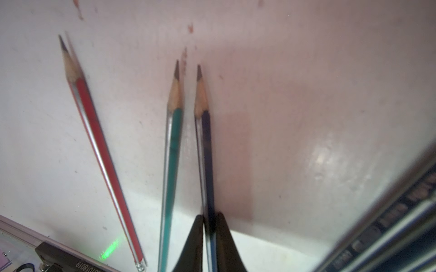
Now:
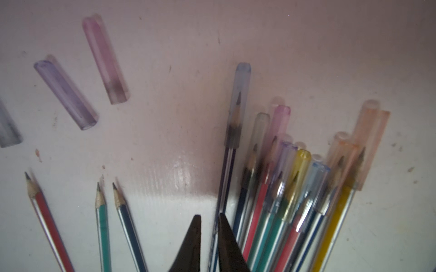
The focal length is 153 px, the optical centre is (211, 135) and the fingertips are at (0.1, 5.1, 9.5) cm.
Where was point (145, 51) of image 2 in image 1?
out of view
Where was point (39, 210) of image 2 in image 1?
[82, 107]
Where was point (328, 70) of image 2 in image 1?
out of view
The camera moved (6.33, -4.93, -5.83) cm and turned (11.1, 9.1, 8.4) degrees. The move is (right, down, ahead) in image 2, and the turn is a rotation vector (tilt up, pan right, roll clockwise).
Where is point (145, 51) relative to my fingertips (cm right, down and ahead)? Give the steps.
Match in image 1: out of view, so can't triangulate
Depth ≈ 9.8 cm
Right of the camera ≈ -4.2 cm
Down from the camera ≈ -5.0 cm
Offset = (right, down, depth) - fingertips = (-4.2, -5.0, 9.8) - (0.1, 5.1, 9.5) = (-4.3, -10.1, 0.3) cm
Between the fingers? no
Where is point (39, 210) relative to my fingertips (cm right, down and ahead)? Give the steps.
Match in image 1: (82, 107)
Lens distortion: small, but non-square pixels can throw off triangulation
Depth ≈ 13.6 cm
Right of the camera ≈ -15.3 cm
Down from the camera ≈ 6.3 cm
Offset = (right, down, depth) - fingertips = (-15.3, 6.3, 13.6) - (0.1, 5.1, 9.5) = (-15.4, 1.2, 4.1) cm
Between the fingers? no
